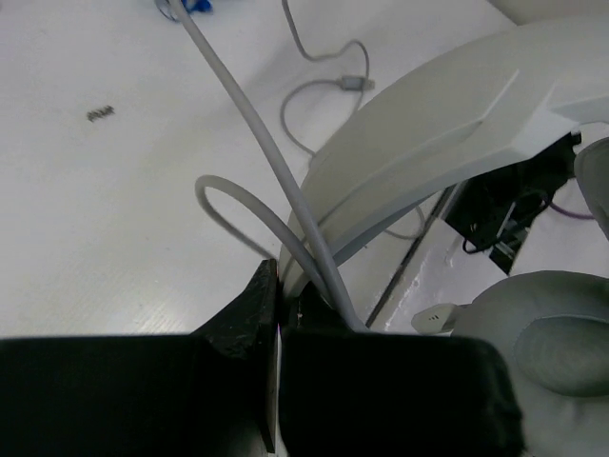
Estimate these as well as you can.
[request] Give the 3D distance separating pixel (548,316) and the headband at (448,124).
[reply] 0.144 meters
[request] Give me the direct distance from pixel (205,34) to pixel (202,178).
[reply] 0.194 meters
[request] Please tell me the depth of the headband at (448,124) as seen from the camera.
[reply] 0.081 meters
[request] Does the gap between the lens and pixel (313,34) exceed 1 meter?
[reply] No
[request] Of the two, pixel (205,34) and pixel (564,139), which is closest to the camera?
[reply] Pixel (564,139)
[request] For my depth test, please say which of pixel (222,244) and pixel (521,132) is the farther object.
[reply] Pixel (222,244)
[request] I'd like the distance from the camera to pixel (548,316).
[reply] 0.177 meters
